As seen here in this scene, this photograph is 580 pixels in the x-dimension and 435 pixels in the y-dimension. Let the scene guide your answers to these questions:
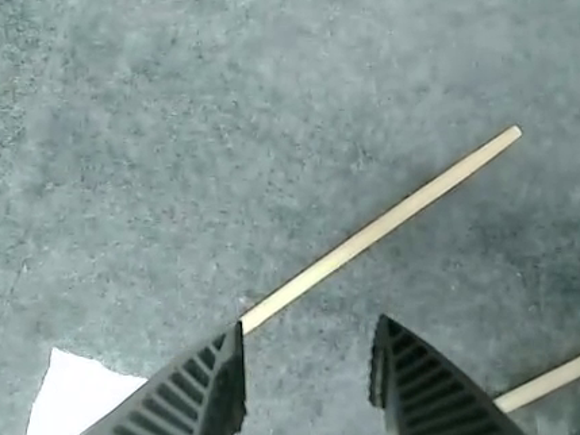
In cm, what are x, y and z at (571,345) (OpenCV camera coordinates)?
(9.3, 4.2, 20.1)

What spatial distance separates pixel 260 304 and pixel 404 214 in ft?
0.186

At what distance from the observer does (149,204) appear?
8.11 inches

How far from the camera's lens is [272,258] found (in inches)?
8.03

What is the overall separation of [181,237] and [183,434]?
0.379 feet

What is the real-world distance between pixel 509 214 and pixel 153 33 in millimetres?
133

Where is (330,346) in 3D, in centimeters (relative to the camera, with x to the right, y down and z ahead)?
(1.4, 4.3, 20.2)

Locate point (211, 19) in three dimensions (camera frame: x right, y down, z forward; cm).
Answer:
(-2.6, -6.6, 20.8)

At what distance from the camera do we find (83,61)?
0.685 ft

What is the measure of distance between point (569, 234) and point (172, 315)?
0.135m

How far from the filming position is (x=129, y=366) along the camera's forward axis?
0.667ft

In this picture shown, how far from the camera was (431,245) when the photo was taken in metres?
0.203

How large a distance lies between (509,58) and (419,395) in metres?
0.141

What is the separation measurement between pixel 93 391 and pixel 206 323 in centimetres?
4.4

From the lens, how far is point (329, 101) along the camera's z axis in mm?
206

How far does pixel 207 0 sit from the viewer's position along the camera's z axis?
0.209 metres

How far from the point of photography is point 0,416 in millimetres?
204

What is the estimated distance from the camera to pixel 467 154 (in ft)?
0.670
